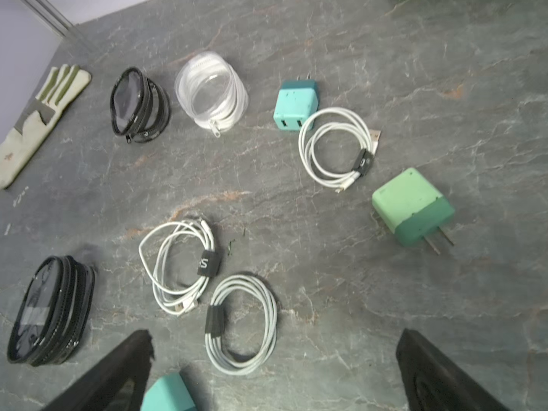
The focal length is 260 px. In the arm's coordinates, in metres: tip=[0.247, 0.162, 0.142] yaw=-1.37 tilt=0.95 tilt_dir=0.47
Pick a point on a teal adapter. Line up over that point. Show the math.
Teal adapter: pixel (297, 101)
Where the gripper would land: (331, 338)
Error right in the image: about -0.010 m
Error up in the image: about 0.209 m
Image right, in the arm's axes = (cos(yaw), sin(yaw)) = (cos(-1.37), sin(-1.37)) = (0.199, -0.980)
Image up, in the arm's axes = (-sin(yaw), cos(yaw)) = (0.980, 0.199)
Move = error right * image right + error up * image up = -0.010 * (0.199, -0.980) + 0.209 * (0.980, 0.199) = (0.203, 0.051) m
Target = tip + move = (0.247, 0.162) + (0.203, 0.051) = (0.450, 0.213) m
Distance to move = sqrt(0.203^2 + 0.051^2) = 0.209 m
Already lined up (within 0.02 m)? 0.209 >= 0.02, so no
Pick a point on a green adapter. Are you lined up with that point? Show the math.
Green adapter: pixel (412, 206)
Where the gripper would land: (331, 338)
Error right in the image: about 0.074 m
Error up in the image: about 0.086 m
Image right, in the arm's axes = (cos(yaw), sin(yaw)) = (cos(-1.37), sin(-1.37)) = (0.199, -0.980)
Image up, in the arm's axes = (-sin(yaw), cos(yaw)) = (0.980, 0.199)
Move = error right * image right + error up * image up = 0.074 * (0.199, -0.980) + 0.086 * (0.980, 0.199) = (0.099, -0.055) m
Target = tip + move = (0.247, 0.162) + (0.099, -0.055) = (0.346, 0.107) m
Distance to move = sqrt(0.099^2 + (-0.055)^2) = 0.113 m
Lined up (within 0.02 m)? 0.113 >= 0.02, so no
